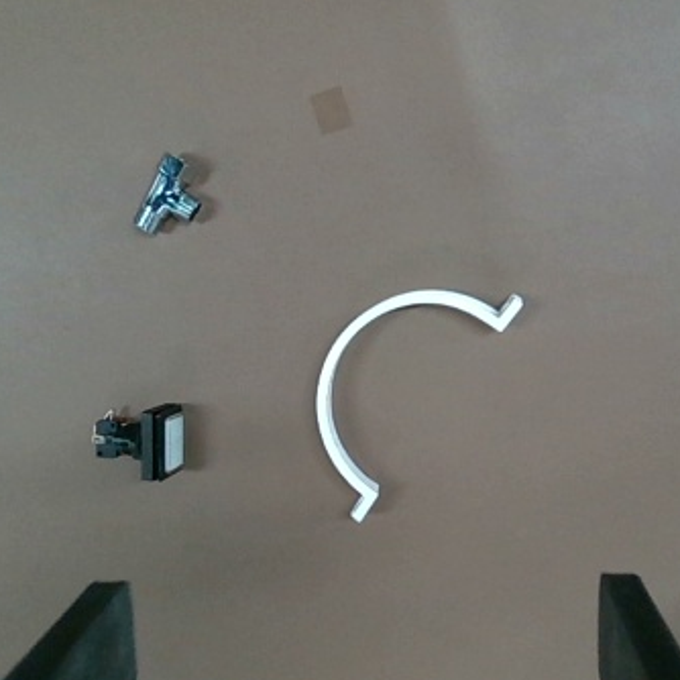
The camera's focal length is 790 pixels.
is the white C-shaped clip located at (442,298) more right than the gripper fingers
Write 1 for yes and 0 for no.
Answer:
1
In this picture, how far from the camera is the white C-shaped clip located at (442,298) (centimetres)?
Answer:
56.9 cm
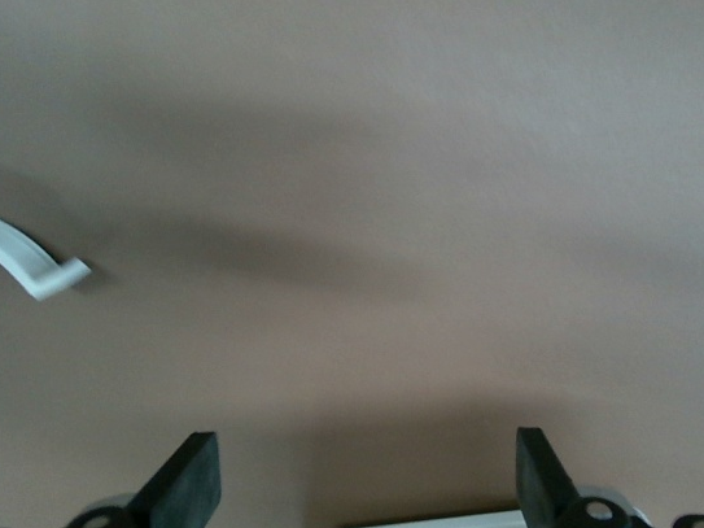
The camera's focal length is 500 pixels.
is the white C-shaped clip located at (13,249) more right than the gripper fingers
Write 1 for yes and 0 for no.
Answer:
0
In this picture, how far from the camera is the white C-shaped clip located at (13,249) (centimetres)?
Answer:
30.6 cm
